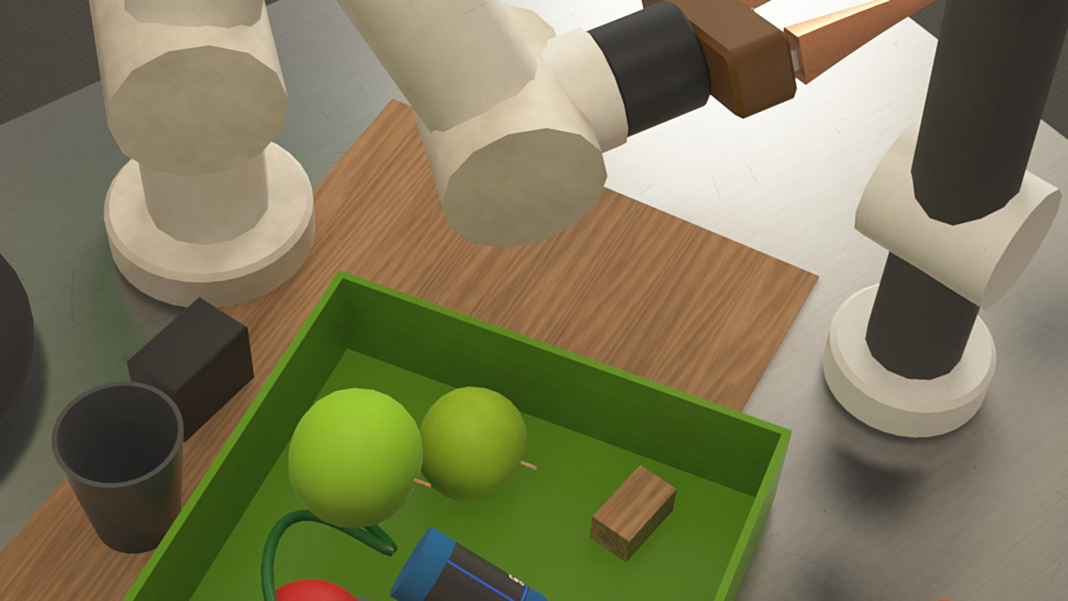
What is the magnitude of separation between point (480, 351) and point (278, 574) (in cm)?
18.6

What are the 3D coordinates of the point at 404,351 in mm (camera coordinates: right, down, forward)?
(-84, 33, 1152)

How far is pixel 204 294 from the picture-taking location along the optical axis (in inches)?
46.42

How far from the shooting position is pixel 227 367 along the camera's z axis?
1.123 meters

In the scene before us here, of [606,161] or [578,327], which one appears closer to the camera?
[578,327]

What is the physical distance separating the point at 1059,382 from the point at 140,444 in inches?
23.59

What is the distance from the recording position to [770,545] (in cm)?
109.7

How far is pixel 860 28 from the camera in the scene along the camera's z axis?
1148mm

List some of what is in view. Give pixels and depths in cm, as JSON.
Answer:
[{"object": "cup", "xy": [120, 451], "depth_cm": 107.9}]

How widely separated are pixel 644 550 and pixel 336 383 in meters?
0.230

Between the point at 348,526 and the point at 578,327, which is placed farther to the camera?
the point at 578,327

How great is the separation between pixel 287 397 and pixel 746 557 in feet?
0.969

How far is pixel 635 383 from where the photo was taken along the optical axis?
107.8 centimetres

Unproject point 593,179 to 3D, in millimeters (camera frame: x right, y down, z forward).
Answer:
(38, -77, 1130)

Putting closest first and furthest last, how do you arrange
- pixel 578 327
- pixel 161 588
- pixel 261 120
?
pixel 161 588 → pixel 261 120 → pixel 578 327

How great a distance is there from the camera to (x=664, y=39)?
114.1 cm

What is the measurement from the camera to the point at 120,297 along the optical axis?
3.939 ft

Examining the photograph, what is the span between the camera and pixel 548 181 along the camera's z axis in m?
1.121
